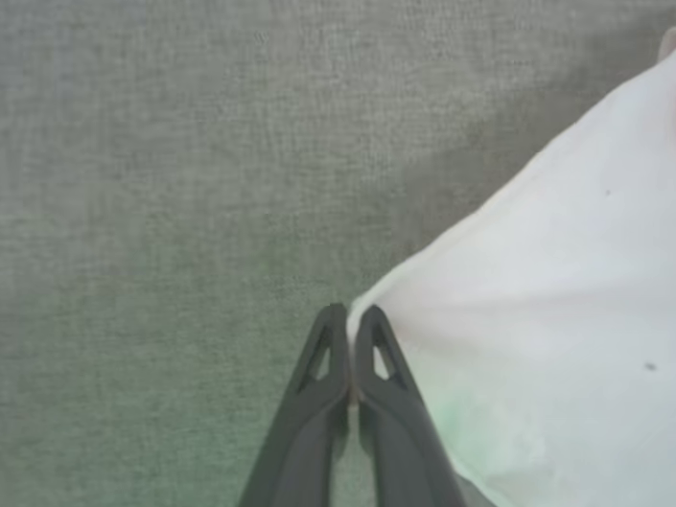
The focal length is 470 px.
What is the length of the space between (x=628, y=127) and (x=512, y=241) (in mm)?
50

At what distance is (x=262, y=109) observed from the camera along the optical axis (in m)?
0.139

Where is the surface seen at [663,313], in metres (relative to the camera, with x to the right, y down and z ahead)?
(0.093, 0.017, 0.130)

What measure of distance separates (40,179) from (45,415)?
0.067m

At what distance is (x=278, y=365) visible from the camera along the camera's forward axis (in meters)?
0.130

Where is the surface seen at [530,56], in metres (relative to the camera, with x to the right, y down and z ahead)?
(0.059, -0.061, 0.141)

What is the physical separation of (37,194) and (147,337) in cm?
5.4

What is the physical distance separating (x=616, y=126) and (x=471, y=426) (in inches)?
3.71

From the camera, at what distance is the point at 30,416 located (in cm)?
13.1

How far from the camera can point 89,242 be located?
136 millimetres

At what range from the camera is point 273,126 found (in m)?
0.139

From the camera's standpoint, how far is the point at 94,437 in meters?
0.130

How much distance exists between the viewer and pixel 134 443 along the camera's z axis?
12.9 centimetres

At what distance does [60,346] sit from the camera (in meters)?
0.133

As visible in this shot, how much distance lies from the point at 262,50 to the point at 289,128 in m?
0.027

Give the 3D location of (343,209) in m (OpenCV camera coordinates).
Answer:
(0.001, -0.013, 0.135)

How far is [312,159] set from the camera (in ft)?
0.449

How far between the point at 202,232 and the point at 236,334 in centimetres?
3.0
